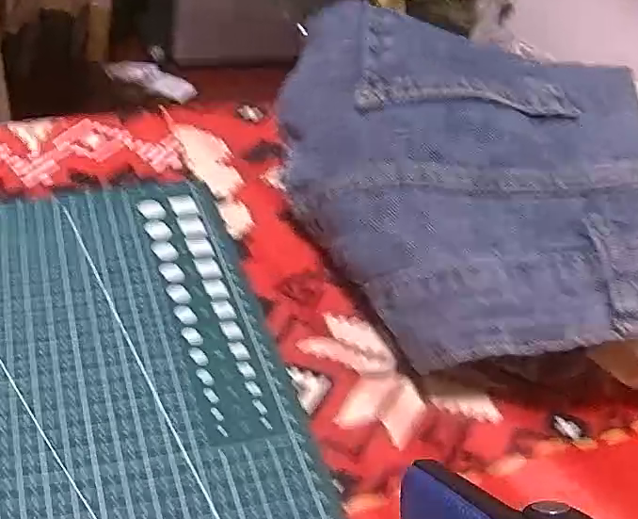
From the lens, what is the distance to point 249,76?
1.675 metres

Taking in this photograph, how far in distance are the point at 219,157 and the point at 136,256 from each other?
0.370ft

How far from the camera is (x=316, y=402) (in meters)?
0.299

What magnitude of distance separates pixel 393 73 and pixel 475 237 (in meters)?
0.097

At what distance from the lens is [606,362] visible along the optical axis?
12.67 inches

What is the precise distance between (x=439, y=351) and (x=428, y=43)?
169mm

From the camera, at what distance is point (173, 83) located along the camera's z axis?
1.597m

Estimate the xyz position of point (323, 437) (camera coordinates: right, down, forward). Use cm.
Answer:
(0.3, 7.3, 28.5)

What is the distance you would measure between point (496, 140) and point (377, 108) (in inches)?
2.37

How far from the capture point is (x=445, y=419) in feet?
0.993

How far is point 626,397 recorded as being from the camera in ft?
1.085

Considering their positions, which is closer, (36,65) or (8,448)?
(8,448)

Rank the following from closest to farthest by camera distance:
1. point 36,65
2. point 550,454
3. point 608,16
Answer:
point 550,454 < point 608,16 < point 36,65

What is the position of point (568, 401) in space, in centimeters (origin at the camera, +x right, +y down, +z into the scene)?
(12.4, 6.6, 32.4)

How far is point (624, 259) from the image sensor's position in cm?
29.6

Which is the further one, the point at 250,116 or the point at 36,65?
the point at 36,65

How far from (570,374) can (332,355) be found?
12.4 centimetres

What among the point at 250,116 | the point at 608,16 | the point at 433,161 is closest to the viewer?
the point at 433,161

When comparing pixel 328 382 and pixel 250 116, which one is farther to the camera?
pixel 250 116

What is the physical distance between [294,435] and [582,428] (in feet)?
0.460

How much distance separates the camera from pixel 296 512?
25.4cm

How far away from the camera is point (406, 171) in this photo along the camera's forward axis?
1.073 feet

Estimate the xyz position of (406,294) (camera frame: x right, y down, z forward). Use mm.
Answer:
(39, 15, 308)
